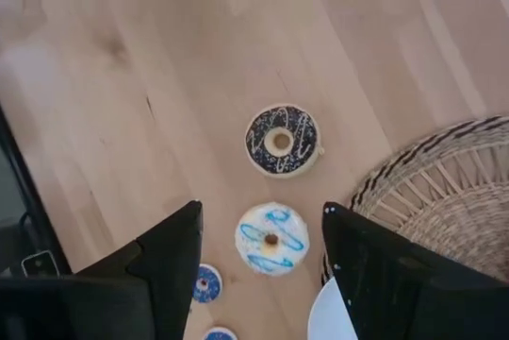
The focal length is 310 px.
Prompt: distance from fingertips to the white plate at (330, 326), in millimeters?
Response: Measured at the fingertips, my distance to the white plate at (330, 326) is 287 millimeters.

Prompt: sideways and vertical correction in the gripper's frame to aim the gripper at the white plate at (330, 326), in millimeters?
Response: In the gripper frame, pointing the fingers straight at the white plate at (330, 326) calls for a shift of 91 millimeters right and 223 millimeters down.

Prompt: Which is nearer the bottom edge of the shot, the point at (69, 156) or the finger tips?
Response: The finger tips are nearer the bottom of the shot than the point at (69, 156).

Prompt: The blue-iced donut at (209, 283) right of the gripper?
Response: No.

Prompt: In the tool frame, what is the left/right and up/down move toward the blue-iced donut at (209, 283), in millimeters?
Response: The alignment correction needed for the blue-iced donut at (209, 283) in the gripper's frame is 46 millimeters left and 210 millimeters down.

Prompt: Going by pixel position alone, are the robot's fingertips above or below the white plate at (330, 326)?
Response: The robot's fingertips appear above the white plate at (330, 326) in the image.

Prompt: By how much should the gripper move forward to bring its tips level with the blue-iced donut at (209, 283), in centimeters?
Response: Moving straight along its axis, the tool tip reaches the level of the blue-iced donut at (209, 283) after 20.8 centimeters.

